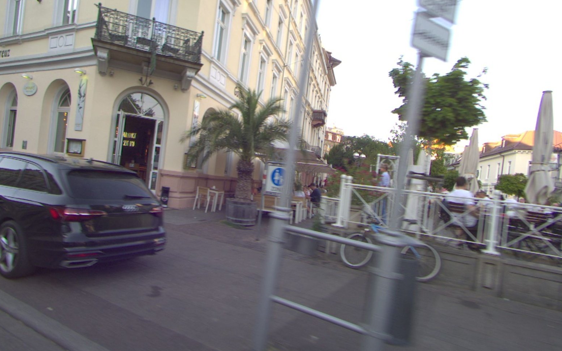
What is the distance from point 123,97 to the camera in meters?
11.6

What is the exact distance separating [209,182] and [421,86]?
13.2 metres

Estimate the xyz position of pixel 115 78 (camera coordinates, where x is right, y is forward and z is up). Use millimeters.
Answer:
(-5271, 11080, 2949)

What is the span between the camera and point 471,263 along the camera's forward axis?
588 cm

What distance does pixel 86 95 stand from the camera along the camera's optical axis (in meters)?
10.9

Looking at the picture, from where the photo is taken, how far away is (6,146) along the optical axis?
46.6ft

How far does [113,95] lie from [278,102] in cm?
529

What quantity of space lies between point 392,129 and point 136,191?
73.8 m

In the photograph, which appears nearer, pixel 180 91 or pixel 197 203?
pixel 180 91

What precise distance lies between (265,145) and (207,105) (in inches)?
182

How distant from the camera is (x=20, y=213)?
3.81 metres

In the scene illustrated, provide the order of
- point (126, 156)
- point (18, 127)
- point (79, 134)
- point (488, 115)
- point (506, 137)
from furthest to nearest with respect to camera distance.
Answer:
point (506, 137)
point (126, 156)
point (18, 127)
point (79, 134)
point (488, 115)

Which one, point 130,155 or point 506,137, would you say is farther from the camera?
point 506,137

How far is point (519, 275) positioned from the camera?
5.59 m

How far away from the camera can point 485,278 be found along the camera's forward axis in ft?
18.9

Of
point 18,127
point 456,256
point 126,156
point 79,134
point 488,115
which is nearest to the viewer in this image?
point 456,256

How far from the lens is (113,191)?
4.28m

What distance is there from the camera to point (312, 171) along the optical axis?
86.7 feet

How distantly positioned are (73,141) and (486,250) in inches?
452

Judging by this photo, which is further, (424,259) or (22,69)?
(22,69)

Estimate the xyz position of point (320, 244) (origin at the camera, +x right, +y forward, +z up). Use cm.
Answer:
(80, 758, -139)

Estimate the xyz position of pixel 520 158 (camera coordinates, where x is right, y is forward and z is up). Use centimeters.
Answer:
(3005, 4756, 199)

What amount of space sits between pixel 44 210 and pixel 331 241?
4.82 meters
